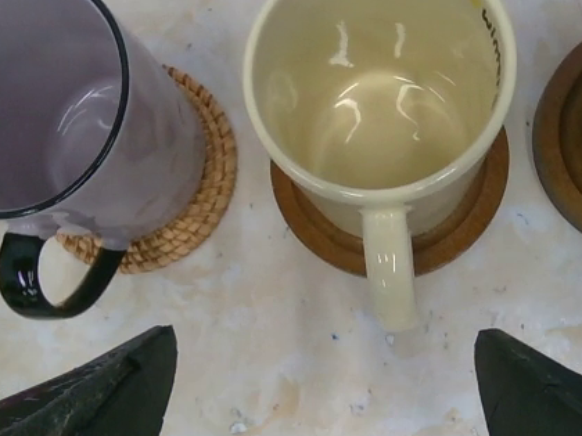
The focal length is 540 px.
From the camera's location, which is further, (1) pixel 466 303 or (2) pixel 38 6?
(1) pixel 466 303

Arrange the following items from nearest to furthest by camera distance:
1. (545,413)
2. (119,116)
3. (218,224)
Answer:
(545,413), (119,116), (218,224)

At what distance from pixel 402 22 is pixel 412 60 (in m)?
0.024

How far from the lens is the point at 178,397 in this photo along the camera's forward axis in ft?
0.858

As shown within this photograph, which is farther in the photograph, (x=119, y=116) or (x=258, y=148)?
(x=258, y=148)

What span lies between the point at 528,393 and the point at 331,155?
0.537 ft

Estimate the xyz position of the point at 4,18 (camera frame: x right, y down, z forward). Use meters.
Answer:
(-0.106, -0.074, 0.219)

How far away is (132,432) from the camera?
119 millimetres

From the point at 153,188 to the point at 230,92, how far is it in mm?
81

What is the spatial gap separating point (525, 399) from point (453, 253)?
13.3 centimetres

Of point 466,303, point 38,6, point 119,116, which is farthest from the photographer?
point 466,303

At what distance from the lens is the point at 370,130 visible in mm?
250

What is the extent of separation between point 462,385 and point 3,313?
0.232m

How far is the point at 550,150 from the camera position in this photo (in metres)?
0.235

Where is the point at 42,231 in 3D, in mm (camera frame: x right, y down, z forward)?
(-88, 5, 200)

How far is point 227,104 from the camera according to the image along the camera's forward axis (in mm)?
282

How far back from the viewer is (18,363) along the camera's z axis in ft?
0.924

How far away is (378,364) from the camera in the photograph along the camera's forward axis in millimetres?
245

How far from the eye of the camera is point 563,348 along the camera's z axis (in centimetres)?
22.9

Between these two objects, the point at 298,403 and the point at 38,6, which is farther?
the point at 298,403

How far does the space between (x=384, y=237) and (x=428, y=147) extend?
95mm

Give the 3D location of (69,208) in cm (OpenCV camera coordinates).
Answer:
(-7.5, -0.3, 19.3)

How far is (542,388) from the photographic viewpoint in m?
0.098
